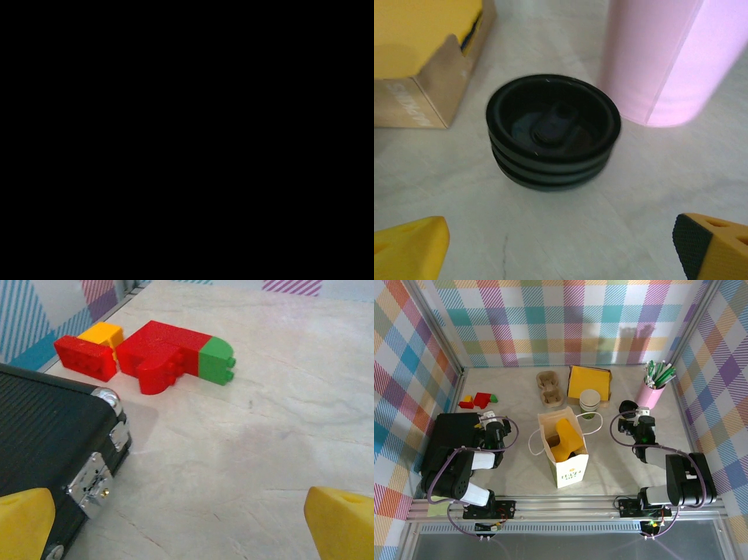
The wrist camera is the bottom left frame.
1. What distance along the pointing axis separates the jaws from the black case @ [33, 438]? Report lengths in cm.
4.2
2. Tell me how to nudge the arm so it's aiming right at the black case @ [33, 438]. Report lengths in cm. Positive means right and down.
[-7.5, -0.1]
